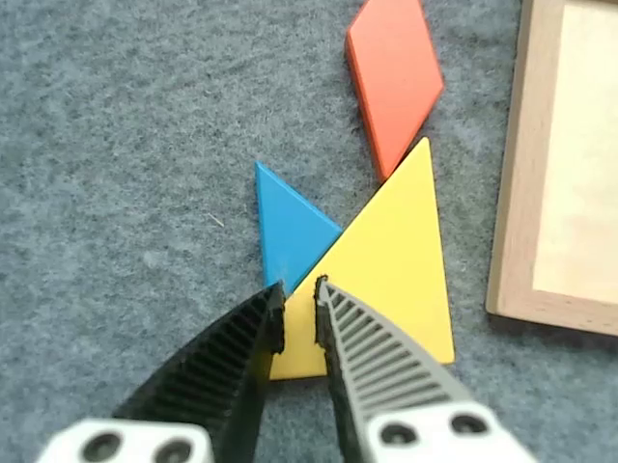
Query: Work out how far the tray @ (518, 183) is from the blue triangle @ (287, 227).
Result: approximately 7.0 cm
Query: Work out how far the tray @ (518, 183) is from the camera's viewpoint.
Result: approximately 13.1 cm
Query: Using depth, how far is the point at (119, 20) from the yellow triangle @ (396, 270)?
Result: approximately 12.1 cm
Query: Say the depth of the yellow triangle @ (396, 270).
Result: approximately 12.9 cm
Query: Can you tell how far the point at (328, 20) is from the camera?
Result: approximately 14.5 cm
Query: Depth estimate for the blue triangle @ (287, 227), please.
Result: approximately 13.0 cm
